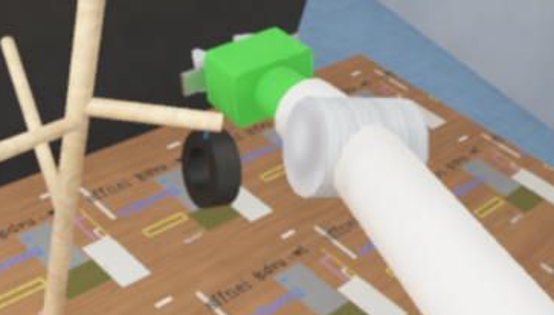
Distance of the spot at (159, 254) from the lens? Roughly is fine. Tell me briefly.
Around 99 cm.

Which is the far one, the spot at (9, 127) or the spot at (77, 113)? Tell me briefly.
Farther: the spot at (9, 127)

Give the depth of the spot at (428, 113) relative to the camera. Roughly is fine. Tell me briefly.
The depth is 145 cm.

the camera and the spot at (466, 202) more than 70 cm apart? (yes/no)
Yes

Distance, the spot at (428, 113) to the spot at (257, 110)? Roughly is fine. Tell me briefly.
It's about 73 cm.

